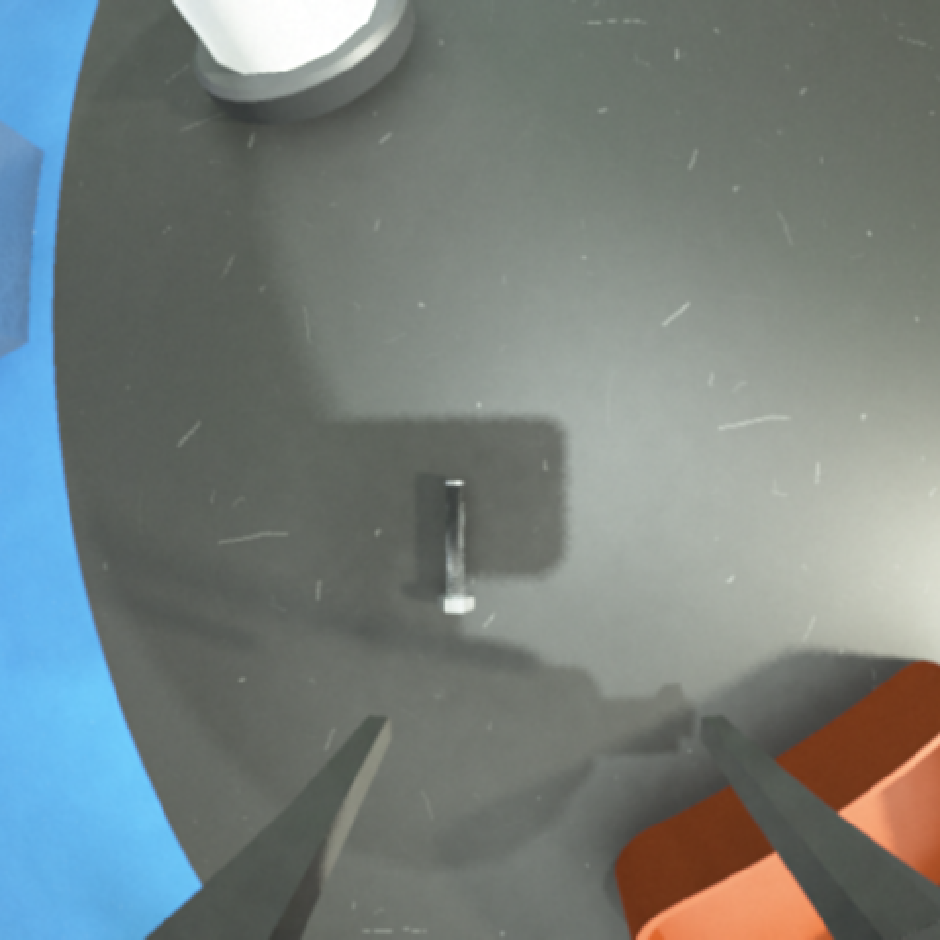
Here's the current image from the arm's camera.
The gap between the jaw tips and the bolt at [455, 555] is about 0.057 m.
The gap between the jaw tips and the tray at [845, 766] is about 0.102 m.
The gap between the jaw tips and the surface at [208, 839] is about 0.159 m.
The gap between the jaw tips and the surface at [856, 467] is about 0.133 m.
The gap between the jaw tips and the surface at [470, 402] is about 0.097 m.
